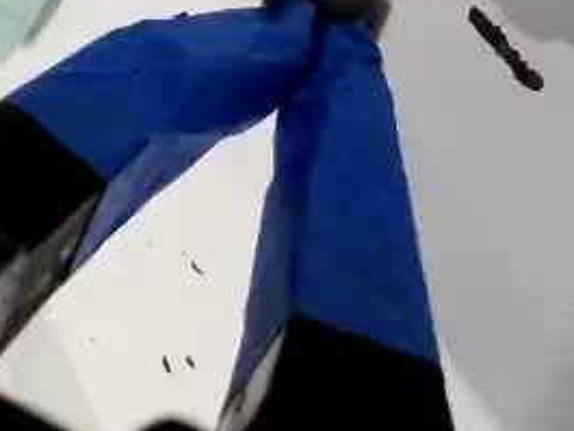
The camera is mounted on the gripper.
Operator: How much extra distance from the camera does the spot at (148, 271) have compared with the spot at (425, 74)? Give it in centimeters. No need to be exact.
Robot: 8
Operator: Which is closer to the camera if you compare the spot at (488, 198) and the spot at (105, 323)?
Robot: spot at (488, 198)
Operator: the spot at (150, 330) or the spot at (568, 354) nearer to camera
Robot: spot at (568, 354)
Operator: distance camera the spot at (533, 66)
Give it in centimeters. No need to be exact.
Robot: 17
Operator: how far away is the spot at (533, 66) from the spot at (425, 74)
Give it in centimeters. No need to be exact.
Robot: 2
